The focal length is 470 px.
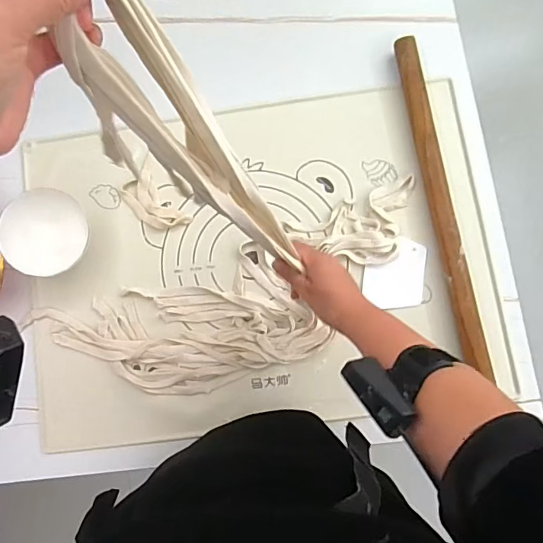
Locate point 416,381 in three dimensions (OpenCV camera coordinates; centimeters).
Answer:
(12.2, 9.7, 43.0)

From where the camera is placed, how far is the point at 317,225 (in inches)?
28.70

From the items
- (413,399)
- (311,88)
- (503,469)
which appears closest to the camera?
(503,469)

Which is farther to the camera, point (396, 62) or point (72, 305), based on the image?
point (396, 62)

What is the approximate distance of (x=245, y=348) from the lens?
2.212 ft

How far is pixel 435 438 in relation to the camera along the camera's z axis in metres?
0.40

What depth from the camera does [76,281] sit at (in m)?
0.69

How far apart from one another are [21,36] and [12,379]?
0.18 metres

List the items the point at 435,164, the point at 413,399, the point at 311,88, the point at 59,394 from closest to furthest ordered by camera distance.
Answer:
the point at 413,399, the point at 59,394, the point at 435,164, the point at 311,88

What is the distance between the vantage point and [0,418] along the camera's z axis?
253 millimetres

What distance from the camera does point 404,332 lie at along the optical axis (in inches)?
19.77

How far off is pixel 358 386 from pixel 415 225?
38.3cm

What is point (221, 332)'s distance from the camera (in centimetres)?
68.7

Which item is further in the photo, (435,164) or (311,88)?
(311,88)

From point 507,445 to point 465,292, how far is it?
14.79 inches

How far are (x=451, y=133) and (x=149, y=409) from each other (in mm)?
621

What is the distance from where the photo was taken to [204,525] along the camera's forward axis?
57.9 cm

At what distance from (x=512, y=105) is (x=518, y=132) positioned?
0.10 meters

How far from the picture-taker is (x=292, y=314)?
2.296 ft

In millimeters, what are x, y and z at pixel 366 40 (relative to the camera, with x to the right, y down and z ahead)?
(142, -362, 775)

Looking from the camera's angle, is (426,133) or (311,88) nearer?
(426,133)

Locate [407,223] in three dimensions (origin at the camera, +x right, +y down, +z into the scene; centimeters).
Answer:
(19.7, -7.1, 74.7)

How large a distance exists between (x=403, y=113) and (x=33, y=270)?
23.96 inches
